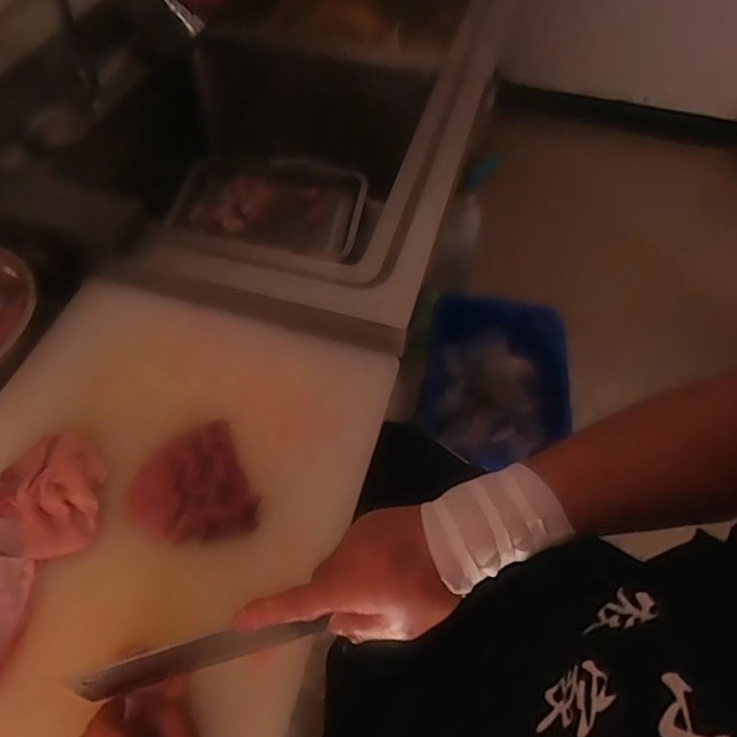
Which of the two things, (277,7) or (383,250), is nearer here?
(383,250)

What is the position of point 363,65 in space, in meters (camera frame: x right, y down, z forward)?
(-0.008, -0.533, 0.979)

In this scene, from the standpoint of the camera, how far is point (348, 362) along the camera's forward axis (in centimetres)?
63.0

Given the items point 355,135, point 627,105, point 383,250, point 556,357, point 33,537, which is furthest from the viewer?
point 627,105

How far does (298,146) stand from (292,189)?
0.414 m

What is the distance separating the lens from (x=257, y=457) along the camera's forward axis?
0.575 meters

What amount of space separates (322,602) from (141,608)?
211 mm

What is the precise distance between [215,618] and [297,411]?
20.6cm

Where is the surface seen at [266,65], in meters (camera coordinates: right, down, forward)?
(-0.209, -0.623, 1.132)

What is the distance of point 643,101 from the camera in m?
2.164

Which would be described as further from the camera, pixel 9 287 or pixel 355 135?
pixel 355 135

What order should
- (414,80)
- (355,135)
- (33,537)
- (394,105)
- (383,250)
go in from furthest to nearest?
(355,135) → (394,105) → (414,80) → (383,250) → (33,537)

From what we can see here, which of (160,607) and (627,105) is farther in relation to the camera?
(627,105)

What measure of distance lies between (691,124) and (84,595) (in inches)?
93.80

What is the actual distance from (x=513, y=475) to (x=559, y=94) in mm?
1958

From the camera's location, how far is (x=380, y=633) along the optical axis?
0.407m

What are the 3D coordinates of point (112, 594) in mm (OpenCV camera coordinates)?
(-224, 197, 509)

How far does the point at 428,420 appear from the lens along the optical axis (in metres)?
1.480

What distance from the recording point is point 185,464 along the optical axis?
553 mm

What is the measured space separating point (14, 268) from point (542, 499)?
609mm

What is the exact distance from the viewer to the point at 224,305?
0.641 m

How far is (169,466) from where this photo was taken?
55.5 cm

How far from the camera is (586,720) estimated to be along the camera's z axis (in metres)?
0.290
